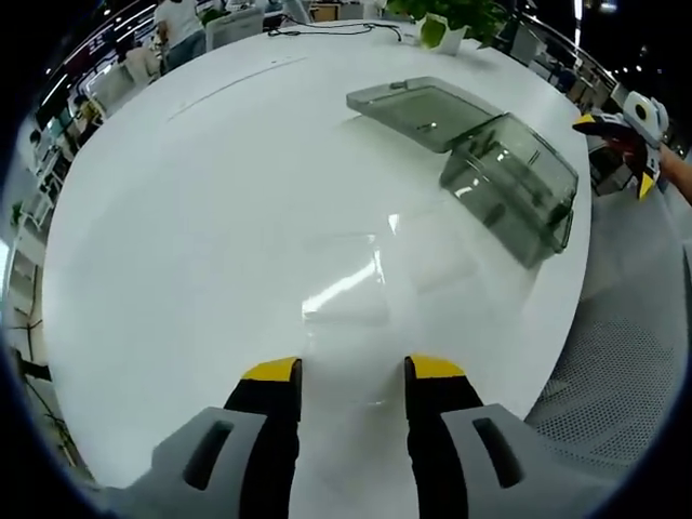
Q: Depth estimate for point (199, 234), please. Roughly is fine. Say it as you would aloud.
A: One hundred fifty-two millimetres
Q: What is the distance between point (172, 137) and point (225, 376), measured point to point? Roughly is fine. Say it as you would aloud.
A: Three hundred twelve millimetres
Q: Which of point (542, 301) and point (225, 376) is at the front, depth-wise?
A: Point (225, 376)
